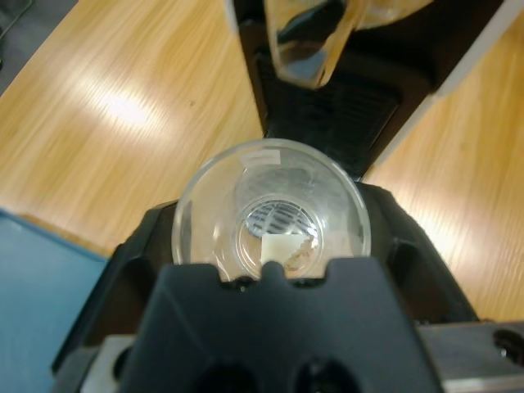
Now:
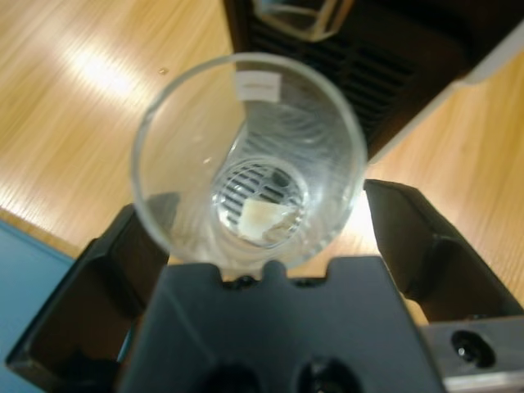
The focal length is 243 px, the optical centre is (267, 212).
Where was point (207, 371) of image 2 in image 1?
on the gripper
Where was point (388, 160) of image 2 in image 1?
[393, 162]
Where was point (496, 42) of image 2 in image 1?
[455, 66]
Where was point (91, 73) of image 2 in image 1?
[130, 110]
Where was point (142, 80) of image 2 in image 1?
[174, 113]
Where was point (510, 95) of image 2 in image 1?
[503, 93]
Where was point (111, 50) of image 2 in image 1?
[145, 90]
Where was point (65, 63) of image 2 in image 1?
[108, 104]
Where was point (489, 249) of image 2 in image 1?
[496, 234]
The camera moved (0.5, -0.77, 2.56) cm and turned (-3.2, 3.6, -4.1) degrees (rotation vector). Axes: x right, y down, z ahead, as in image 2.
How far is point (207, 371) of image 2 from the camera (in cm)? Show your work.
Same point in image 1: it moves with the camera, so can't triangulate
Depth by eye ~ 4.2 cm
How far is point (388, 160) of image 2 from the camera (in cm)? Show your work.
Same point in image 1: (393, 162)
Lens distortion: small
Without the rotation = (393, 162) rotated by (3.2, -3.6, 4.1) degrees = (379, 158)
Parallax in x = 379 - 388 = -9 px, too small to triangulate
Depth by eye ~ 19.0 cm
